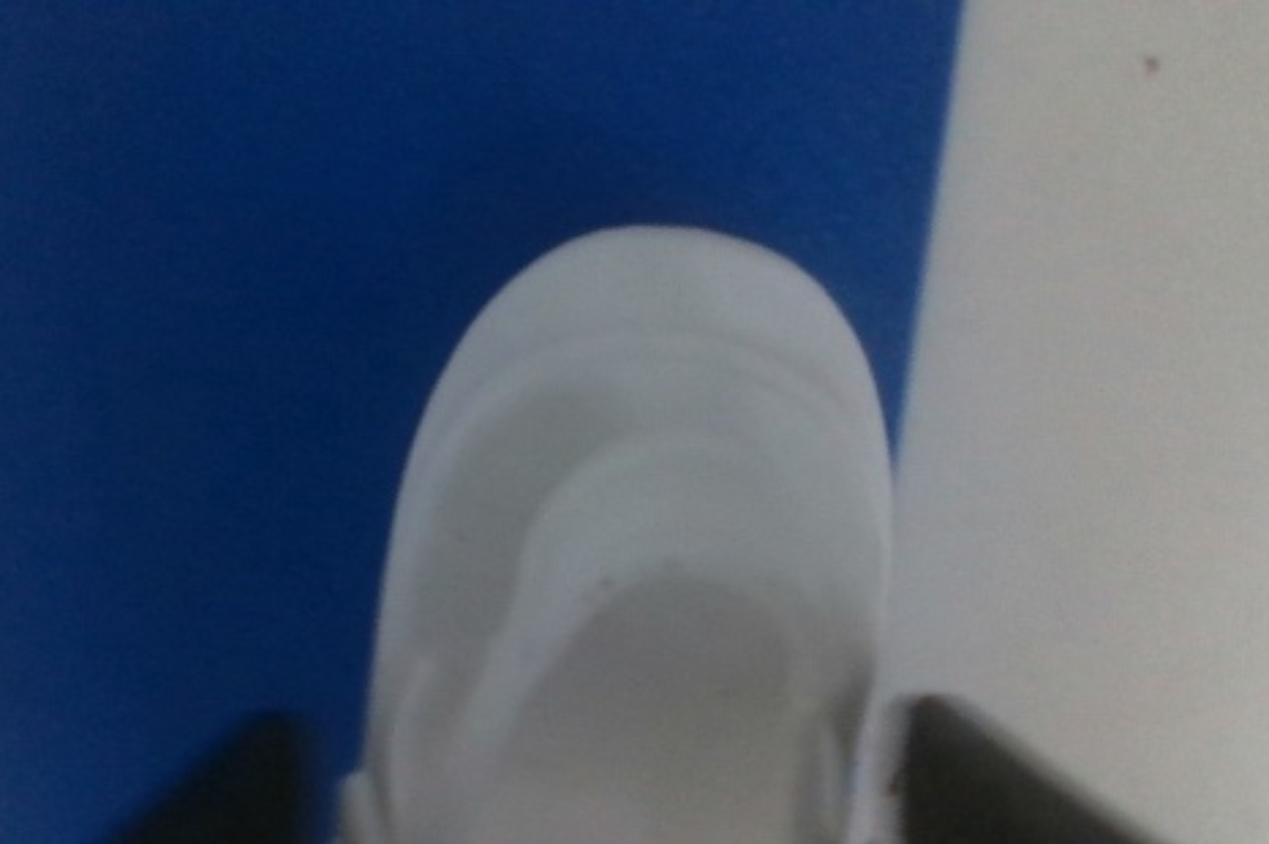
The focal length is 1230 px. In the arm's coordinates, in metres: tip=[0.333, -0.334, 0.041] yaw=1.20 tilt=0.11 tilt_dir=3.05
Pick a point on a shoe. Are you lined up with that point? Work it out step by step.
Shoe: pixel (638, 518)
Where the gripper would land: (610, 792)
Offset right in the image ≈ 0.004 m
Offset up in the image ≈ 0.026 m
Image right, in the arm's axes = (cos(yaw), sin(yaw)) = (cos(1.20), sin(1.20)) = (0.362, 0.932)
Image up, in the arm's axes = (-sin(yaw), cos(yaw)) = (-0.932, 0.362)
Move = offset right * image right + offset up * image up = 0.004 * (0.362, 0.932) + 0.026 * (-0.932, 0.362) = (-0.023, 0.013) m
Target = tip + move = (0.333, -0.334) + (-0.023, 0.013) = (0.310, -0.321) m
Distance to move = sqrt((-0.023)^2 + 0.013^2) = 0.026 m
Lined up (within 0.02 m)? 0.026 >= 0.02, so no
